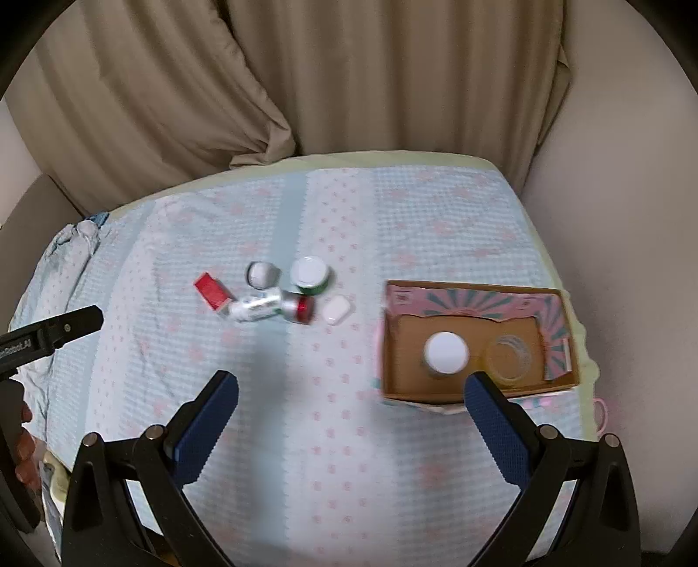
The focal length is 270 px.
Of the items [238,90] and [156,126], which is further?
[156,126]

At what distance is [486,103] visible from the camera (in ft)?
1.957

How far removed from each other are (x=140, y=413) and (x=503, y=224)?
3.019 feet

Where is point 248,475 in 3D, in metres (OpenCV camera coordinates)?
(-0.165, 0.292, 0.346)

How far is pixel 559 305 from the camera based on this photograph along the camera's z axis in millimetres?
344

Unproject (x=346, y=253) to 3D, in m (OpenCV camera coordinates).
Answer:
(-0.006, -0.091, 0.547)

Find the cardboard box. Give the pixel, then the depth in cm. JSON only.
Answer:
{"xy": [407, 367], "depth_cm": 41.7}

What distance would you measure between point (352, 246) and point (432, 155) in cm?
44.8

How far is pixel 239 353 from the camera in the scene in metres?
0.460

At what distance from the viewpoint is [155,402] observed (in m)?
0.410

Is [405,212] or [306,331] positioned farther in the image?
[405,212]

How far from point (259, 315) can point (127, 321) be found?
1.348ft

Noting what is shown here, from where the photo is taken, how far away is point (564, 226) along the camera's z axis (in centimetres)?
58.2

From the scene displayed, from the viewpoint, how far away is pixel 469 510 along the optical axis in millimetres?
282

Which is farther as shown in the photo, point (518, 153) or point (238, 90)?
point (518, 153)

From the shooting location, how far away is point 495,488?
11.47 inches

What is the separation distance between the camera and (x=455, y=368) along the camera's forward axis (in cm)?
36.9

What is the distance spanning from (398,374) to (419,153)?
662mm
